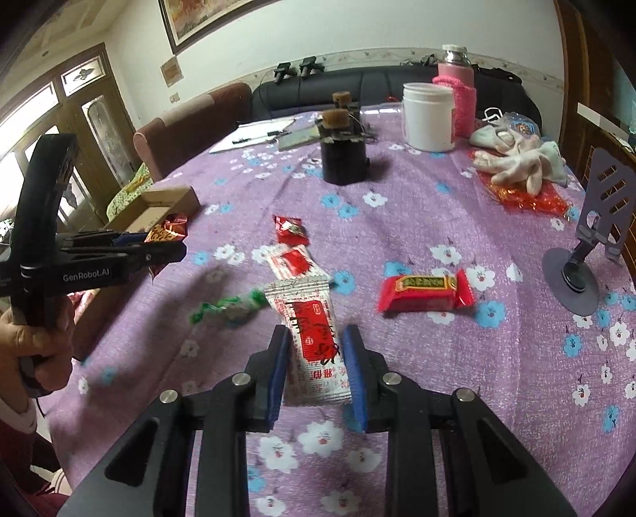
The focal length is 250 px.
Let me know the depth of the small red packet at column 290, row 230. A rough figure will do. 23cm
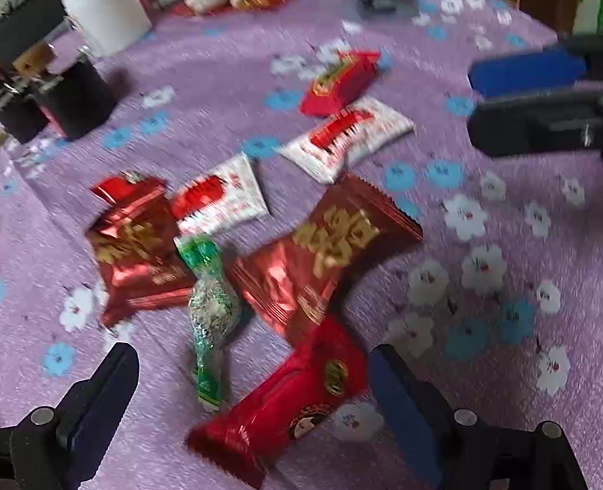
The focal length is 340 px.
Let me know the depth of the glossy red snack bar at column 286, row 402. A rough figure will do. 10cm
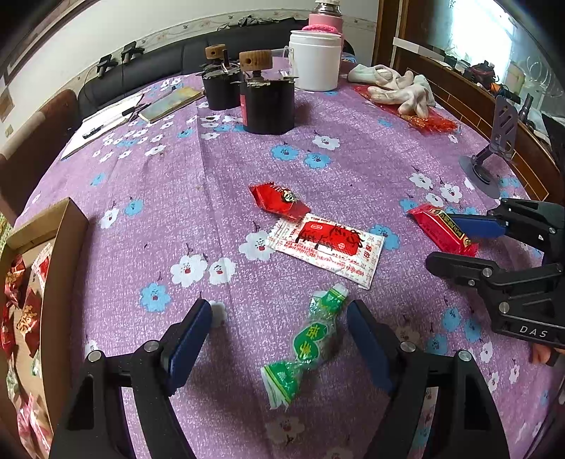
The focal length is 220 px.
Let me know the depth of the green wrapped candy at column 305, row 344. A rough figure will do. 9cm
